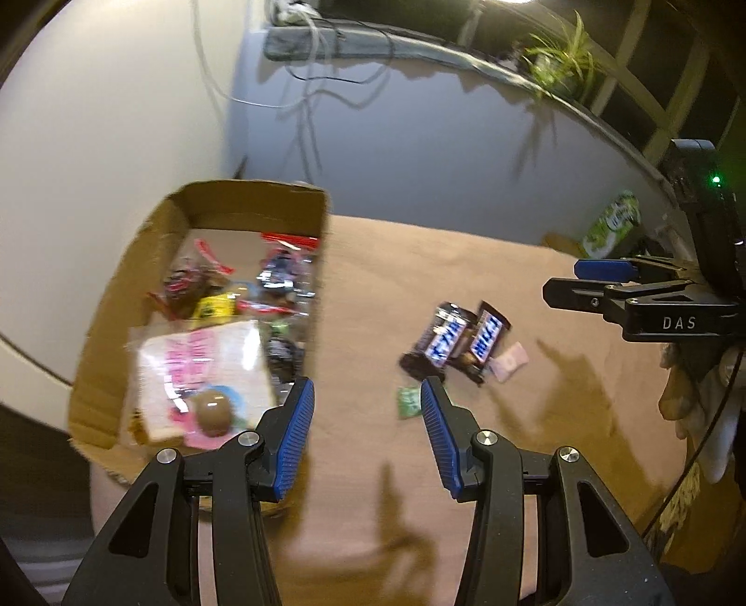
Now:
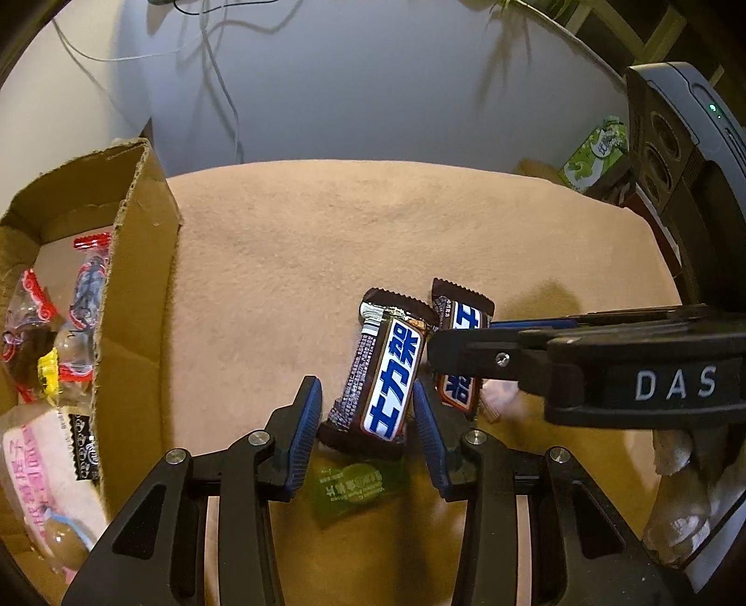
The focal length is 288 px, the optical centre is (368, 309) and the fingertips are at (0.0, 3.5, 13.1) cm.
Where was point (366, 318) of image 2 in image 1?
[438, 312]
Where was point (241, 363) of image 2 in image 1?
[365, 326]
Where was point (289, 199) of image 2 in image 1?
[391, 244]
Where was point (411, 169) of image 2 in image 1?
[461, 237]
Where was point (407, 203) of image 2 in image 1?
[459, 258]
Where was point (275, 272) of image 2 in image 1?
[386, 282]
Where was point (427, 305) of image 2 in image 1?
[474, 314]
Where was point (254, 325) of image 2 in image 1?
[374, 307]
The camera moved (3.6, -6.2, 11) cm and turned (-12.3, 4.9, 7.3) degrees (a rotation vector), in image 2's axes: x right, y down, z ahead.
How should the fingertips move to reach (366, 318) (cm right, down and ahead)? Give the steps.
Same point in image 1: (438, 312)
Lens distortion: small
With the camera's turn undone = (438, 312) rotated by (12.3, -4.9, -7.3) degrees = (410, 242)
Disparity in y = 242 - 318 = -76 px
Pixels from centre = 242 - 309 = -67 px
Depth = (focal length * move down - pixels from centre * move ahead) / disparity = (288 * (-6.2) - (-67) * 11) / (-76) = (-1785.6 - (-737)) / (-76) = -1048.6 / (-76) = 13.8 cm
Right of the camera = (x - centre x) * depth / focal length = (366 - 368) * 13.8 / 288 = -0.1 cm
Down from the camera = (y - centre y) * depth / focal length = (318 - 309) * 13.8 / 288 = 0.4 cm
Offset = (right, down, depth) - fingertips = (-0.1, 0.4, 13.8) - (0.0, 3.5, 13.1) = (-0.1, -3.1, 0.7) cm
Between the fingers? no
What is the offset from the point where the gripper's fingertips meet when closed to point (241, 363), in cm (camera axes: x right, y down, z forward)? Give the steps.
Same point in image 1: (365, 326)
Lens distortion: too large to triangulate
Estimated depth ~ 12.7 cm
Right of the camera ~ -6.1 cm
Down from the camera ~ 2.6 cm
Offset = (right, down, depth) - fingertips = (-6.1, 2.6, 12.7) - (0.0, 3.5, 13.1) = (-6.1, -0.9, -0.4) cm
Between the fingers? no
